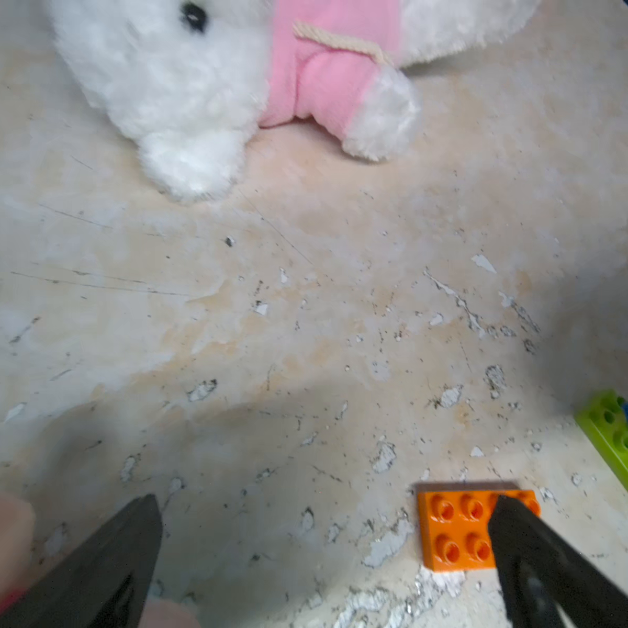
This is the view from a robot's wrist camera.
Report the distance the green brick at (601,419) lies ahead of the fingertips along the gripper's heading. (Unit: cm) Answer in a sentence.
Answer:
In the pointing direction, the distance still to close between the jaws and the green brick at (601,419) is 9.8cm.
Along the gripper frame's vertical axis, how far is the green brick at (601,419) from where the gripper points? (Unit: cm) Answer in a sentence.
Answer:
The gripper's vertical error to the green brick at (601,419), expressed in its own frame, is 5.8cm down.
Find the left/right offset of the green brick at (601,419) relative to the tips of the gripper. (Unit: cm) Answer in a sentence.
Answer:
The left/right displacement of the green brick at (601,419) relative to the tool tip is 16.2cm to the right.
